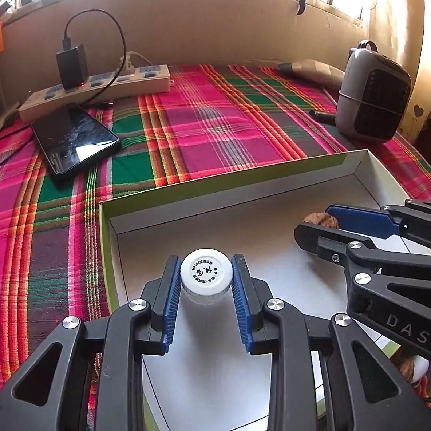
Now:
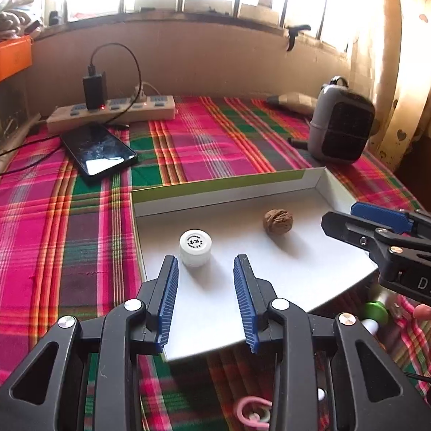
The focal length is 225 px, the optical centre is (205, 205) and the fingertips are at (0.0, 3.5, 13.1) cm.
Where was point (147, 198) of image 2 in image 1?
[129, 208]
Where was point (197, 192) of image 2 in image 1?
[202, 193]
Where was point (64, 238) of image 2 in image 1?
[28, 268]
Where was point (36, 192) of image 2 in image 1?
out of view
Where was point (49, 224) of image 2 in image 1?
[11, 246]
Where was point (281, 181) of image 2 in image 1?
[314, 169]
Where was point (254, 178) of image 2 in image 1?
[280, 168]
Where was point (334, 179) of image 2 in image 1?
[379, 164]
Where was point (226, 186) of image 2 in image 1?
[242, 182]
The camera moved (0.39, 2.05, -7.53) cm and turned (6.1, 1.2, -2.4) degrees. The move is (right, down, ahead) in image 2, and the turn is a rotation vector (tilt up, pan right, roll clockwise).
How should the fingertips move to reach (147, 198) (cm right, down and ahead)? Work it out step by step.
Same point in image 1: (129, 208)
Lens distortion: small
With the camera's turn undone = (129, 208) rotated by (-6.1, -1.2, 2.4) degrees = (123, 229)
Parallax in y = 229 - 198 = 31 px
Pixels from centre = 229 - 205 = 24 px
Depth = (focal length * move down - pixels from centre * move ahead) / parallax = (225 * 2.05 - 24 * (-7.53)) / 31 = (461.25 - (-180.72)) / 31 = 641.97 / 31 = 20.7 cm
Right of the camera ≈ -5.5 cm
Down from the camera ≈ -0.6 cm
Offset = (right, down, depth) - fingertips = (-5.5, -0.6, 20.7) - (0.0, 3.5, 13.1) = (-5.5, -4.1, 7.6) cm
Between the fingers? no
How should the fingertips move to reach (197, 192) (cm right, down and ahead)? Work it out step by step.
Same point in image 1: (202, 193)
Lens distortion: small
With the camera's turn undone = (202, 193) rotated by (-6.1, -1.2, 2.4) degrees = (197, 217)
Parallax in y = 217 - 192 = 25 px
Pixels from centre = 217 - 205 = 12 px
Depth = (focal length * move down - pixels from centre * move ahead) / parallax = (225 * 2.05 - 12 * (-7.53)) / 25 = (461.25 - (-90.36)) / 25 = 551.61 / 25 = 22.1 cm
Right of the camera = (x - centre x) * depth / focal length = (197 - 205) * 22.1 / 225 = -0.8 cm
Down from the camera = (y - centre y) * depth / focal length = (192 - 205) * 22.1 / 225 = -1.3 cm
Offset = (right, down, depth) - fingertips = (-0.8, -1.3, 22.1) - (0.0, 3.5, 13.1) = (-0.8, -4.8, 9.0) cm
Between the fingers? no
